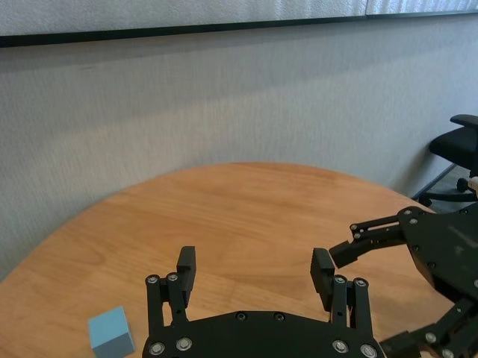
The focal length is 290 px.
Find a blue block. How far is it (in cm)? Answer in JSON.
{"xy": [110, 335], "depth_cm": 24.8}
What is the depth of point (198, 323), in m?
0.110
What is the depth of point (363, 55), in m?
0.829
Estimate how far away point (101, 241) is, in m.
0.398
